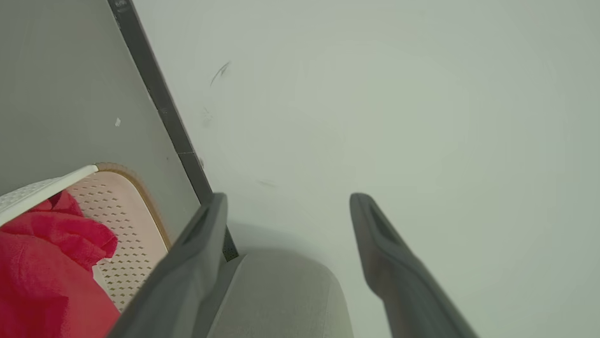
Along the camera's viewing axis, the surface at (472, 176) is 58 cm out.
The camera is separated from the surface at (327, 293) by 64 cm.
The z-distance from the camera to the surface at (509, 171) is 56 cm.
